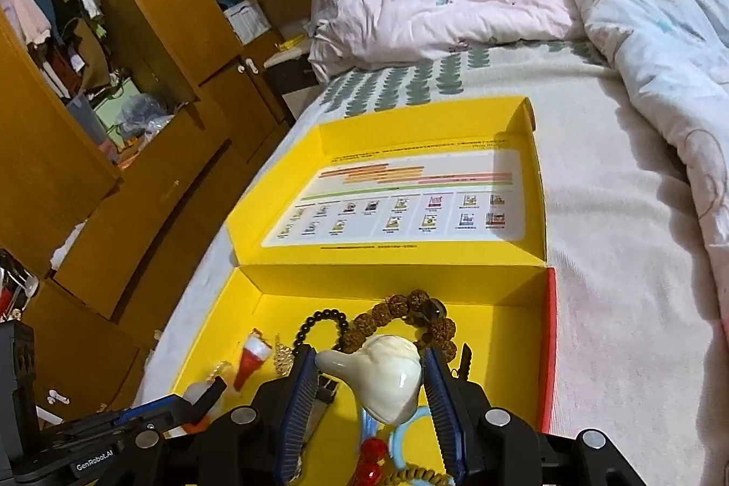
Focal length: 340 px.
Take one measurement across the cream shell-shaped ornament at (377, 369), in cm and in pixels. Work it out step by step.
Actual size: about 2.8 cm
Edges: (355, 395), (405, 339)
Size in pixels = sqrt((405 - 355)^2 + (395 - 339)^2) = 75 px
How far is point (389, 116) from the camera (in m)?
0.453
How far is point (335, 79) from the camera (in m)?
0.821
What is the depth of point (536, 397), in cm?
21.7
